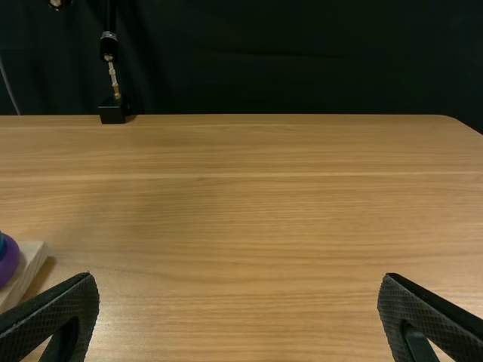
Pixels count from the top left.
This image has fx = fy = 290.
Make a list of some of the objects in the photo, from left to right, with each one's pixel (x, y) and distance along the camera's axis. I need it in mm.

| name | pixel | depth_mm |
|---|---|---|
| wooden ring stacker toy | [19, 263] | 259 |
| black metal mount | [115, 108] | 553 |
| black curtain | [410, 56] | 645 |

